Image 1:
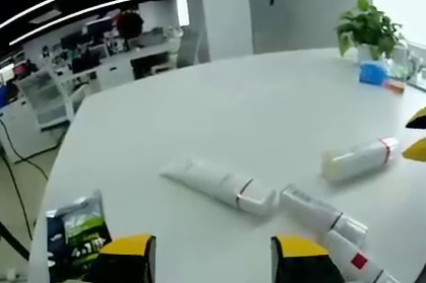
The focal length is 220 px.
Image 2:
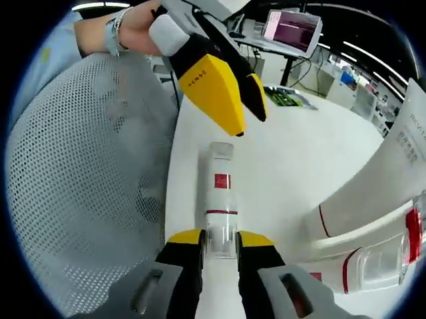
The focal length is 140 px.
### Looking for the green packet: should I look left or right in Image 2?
right

